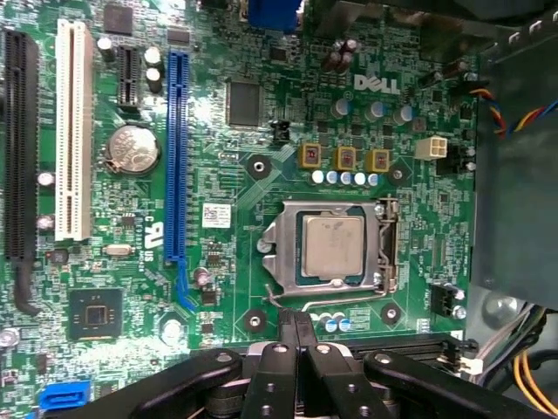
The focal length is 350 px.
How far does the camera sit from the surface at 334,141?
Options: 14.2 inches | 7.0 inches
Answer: 7.0 inches
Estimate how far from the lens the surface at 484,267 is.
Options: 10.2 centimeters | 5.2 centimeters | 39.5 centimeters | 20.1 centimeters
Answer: 20.1 centimeters
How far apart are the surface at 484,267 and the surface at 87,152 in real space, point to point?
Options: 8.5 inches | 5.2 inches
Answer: 8.5 inches
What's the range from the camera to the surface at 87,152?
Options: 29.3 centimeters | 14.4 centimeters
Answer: 14.4 centimeters
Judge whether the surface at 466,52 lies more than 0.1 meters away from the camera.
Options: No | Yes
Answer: Yes
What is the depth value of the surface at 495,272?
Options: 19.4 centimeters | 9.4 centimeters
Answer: 19.4 centimeters
